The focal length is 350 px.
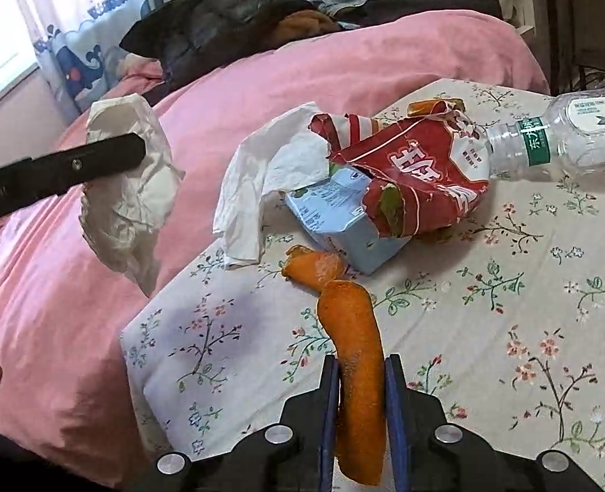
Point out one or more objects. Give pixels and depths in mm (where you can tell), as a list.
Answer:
- blue carton (343, 221): 206 mm
- long orange peel (357, 364): 109 mm
- red snack wrapper (417, 163): 217 mm
- empty clear bottle (589, 129)
- floral tablecloth (589, 306): 148 mm
- white tissue (269, 181): 274 mm

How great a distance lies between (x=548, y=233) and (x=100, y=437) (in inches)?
16.83

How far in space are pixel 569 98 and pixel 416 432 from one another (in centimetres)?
26.9

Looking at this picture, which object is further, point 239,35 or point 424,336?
point 239,35

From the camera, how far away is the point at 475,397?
14.3cm

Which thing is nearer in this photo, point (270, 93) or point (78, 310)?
point (78, 310)

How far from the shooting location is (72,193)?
0.52 meters

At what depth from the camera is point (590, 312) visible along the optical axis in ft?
0.48

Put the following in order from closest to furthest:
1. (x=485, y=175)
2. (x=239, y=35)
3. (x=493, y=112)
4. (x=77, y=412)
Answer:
(x=485, y=175)
(x=77, y=412)
(x=493, y=112)
(x=239, y=35)

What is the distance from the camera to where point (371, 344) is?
114 millimetres

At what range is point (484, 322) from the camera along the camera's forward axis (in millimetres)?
170

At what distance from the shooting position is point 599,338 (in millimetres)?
133

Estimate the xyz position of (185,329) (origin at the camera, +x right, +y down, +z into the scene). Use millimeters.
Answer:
(-87, 59, 243)

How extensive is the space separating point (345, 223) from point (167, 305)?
0.16 meters

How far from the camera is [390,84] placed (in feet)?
1.35

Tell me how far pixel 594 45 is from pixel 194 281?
1.71 metres

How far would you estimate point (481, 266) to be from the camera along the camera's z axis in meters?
0.20

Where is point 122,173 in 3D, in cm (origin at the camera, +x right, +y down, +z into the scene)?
(-9.4, -3.8, 16.3)
